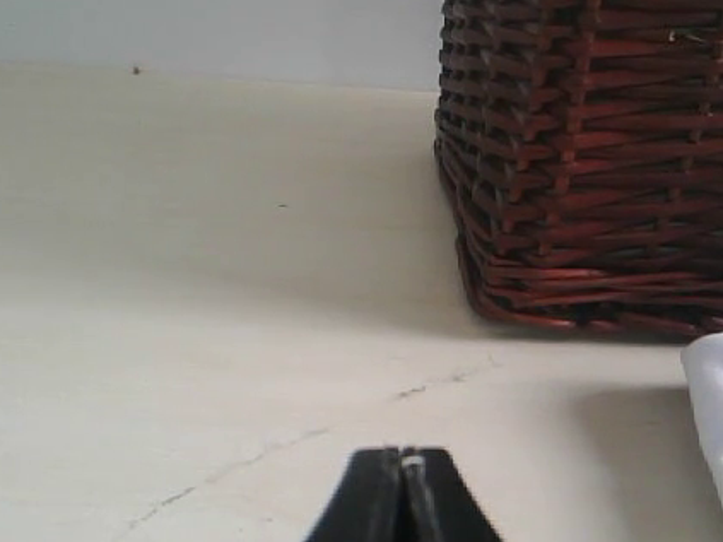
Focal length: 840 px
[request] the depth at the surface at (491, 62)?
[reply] 39.3cm
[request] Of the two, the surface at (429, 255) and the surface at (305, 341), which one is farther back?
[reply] the surface at (429, 255)
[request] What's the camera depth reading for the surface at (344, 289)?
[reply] 44.6cm
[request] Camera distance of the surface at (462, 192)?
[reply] 46.7cm
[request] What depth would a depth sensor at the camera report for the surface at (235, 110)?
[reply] 62.9cm
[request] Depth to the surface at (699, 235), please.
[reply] 37.9cm
